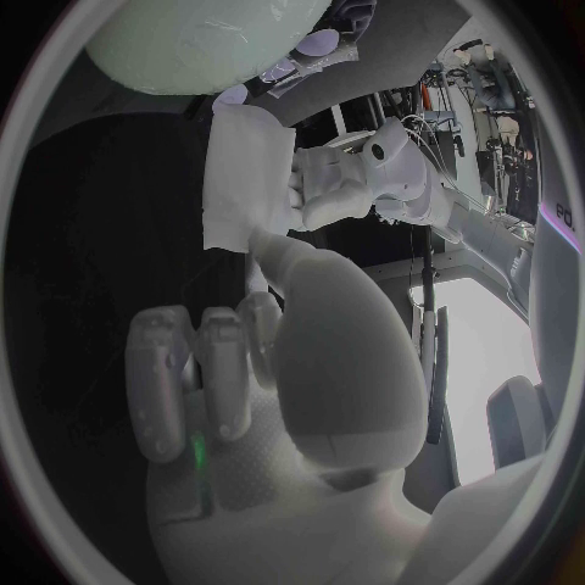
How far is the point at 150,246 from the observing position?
16.40 inches

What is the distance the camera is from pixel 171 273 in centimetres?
49.3

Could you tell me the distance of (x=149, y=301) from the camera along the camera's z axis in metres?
0.411

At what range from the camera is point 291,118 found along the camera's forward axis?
0.431 meters

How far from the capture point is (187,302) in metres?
0.538

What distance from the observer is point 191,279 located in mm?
574

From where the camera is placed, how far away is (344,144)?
1158mm

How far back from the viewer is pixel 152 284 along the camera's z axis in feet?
1.397

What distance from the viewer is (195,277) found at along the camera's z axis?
591mm
